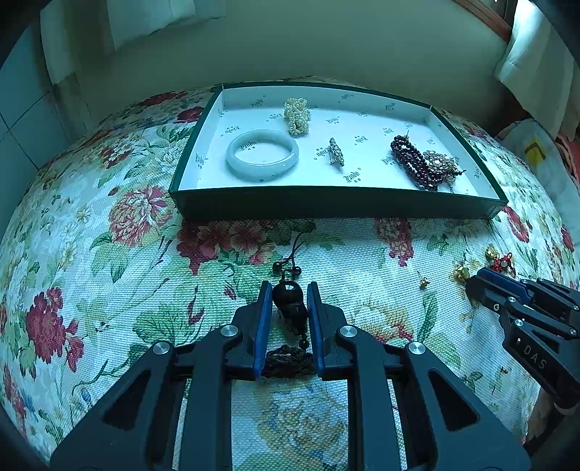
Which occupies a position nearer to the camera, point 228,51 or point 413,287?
point 413,287

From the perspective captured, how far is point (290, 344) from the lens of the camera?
120 mm

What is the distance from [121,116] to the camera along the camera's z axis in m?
0.32

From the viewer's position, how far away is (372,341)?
70 millimetres

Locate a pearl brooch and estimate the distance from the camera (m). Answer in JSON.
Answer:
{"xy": [440, 165], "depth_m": 0.213}

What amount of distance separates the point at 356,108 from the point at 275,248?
10.17 inches

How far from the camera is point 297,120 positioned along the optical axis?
0.22 meters

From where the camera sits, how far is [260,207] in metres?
0.15

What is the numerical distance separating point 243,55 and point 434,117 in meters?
0.41

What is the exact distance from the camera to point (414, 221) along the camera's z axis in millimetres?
175

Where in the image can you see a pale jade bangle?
(261, 154)

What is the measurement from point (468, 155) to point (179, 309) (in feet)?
1.17

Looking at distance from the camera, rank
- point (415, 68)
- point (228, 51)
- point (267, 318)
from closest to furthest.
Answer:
point (267, 318) < point (228, 51) < point (415, 68)

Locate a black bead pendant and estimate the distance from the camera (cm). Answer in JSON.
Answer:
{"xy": [288, 297], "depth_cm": 11.3}

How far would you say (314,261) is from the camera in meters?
0.15

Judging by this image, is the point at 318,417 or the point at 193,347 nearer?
the point at 193,347

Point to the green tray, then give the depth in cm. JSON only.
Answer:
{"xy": [326, 207], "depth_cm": 15.8}

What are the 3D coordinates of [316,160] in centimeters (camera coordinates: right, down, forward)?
(2.6, -7.1, 20.7)

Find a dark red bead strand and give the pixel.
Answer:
[413,163]

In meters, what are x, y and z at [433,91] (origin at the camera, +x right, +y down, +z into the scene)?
(0.409, -0.407, 0.442)

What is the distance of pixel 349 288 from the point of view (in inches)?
5.54

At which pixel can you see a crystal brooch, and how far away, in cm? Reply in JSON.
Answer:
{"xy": [335, 152], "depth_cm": 20.3}

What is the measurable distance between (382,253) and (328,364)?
4.41 inches
